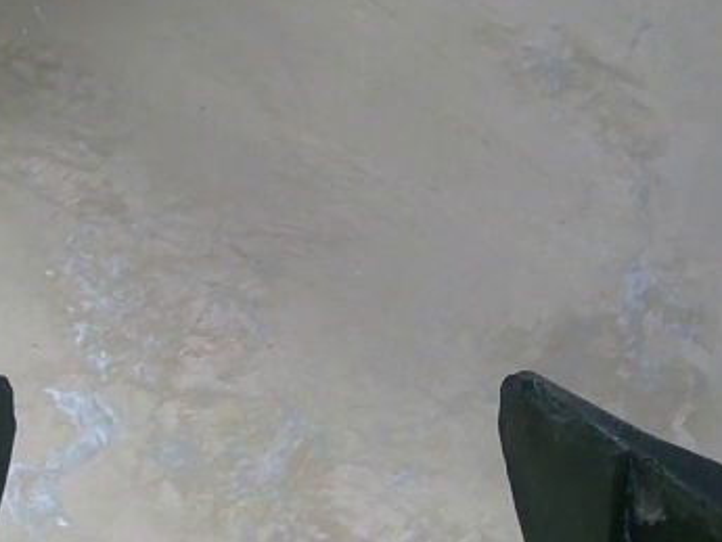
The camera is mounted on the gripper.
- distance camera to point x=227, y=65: 0.371 m
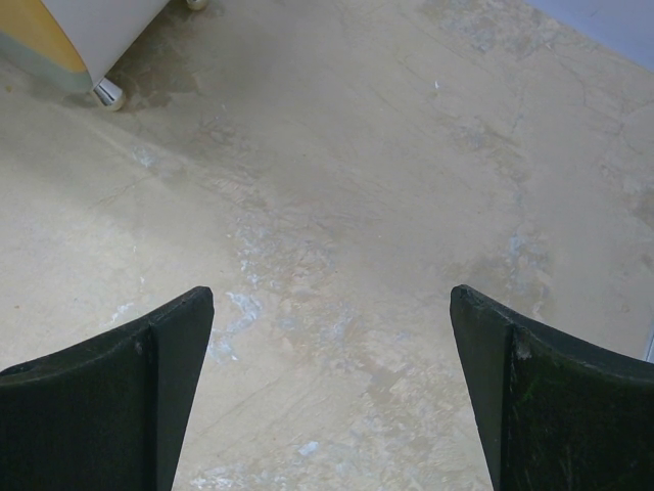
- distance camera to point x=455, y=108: 0.395 m
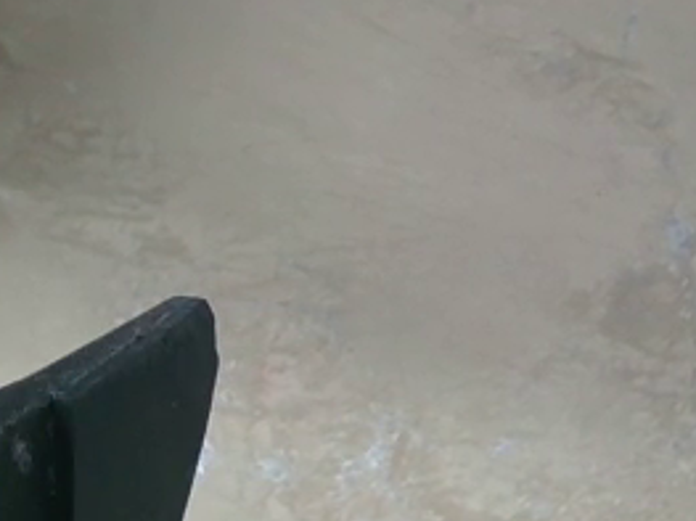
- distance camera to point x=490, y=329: 0.473 m
